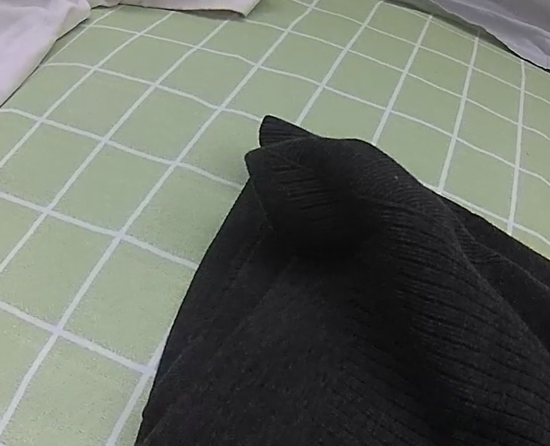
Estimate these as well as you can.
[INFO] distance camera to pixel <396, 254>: 159 mm
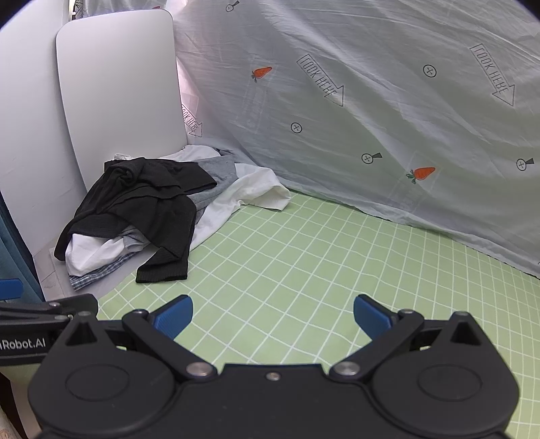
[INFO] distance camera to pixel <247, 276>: 425 mm
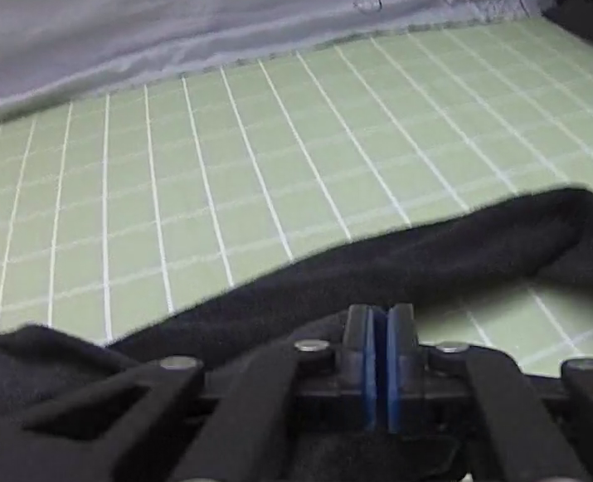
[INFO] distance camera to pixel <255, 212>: 405 mm
